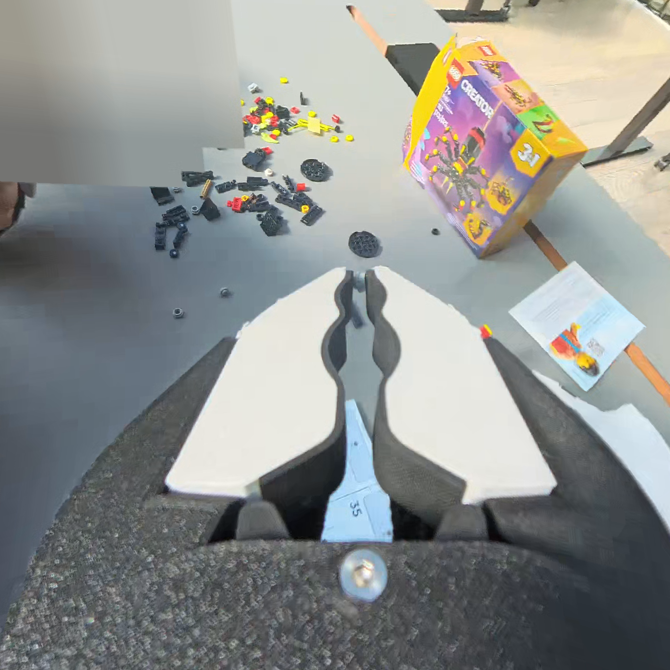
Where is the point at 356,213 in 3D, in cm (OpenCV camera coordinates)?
(2.5, -13.7, 42.4)

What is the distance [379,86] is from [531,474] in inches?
23.81

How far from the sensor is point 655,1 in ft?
9.33

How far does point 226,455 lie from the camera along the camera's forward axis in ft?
0.23

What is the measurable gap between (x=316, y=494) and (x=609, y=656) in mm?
46

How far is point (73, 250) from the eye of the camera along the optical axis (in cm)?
35.6

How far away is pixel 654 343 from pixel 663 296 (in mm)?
78

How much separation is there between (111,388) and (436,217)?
35.8 cm

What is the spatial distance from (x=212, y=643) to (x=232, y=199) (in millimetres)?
410

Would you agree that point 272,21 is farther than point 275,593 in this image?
Yes

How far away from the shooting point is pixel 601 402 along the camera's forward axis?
0.36 meters

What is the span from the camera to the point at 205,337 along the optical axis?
340mm

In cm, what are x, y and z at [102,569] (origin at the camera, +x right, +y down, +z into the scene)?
(-3.1, 3.1, 5.8)

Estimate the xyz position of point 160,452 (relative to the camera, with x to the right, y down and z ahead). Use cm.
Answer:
(-3.0, 2.0, 7.2)

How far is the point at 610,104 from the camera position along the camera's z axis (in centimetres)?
201.0

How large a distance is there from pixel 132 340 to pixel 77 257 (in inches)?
3.80

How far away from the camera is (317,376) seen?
0.09m

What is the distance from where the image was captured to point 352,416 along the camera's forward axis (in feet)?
1.05

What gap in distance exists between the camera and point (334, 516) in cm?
28.4
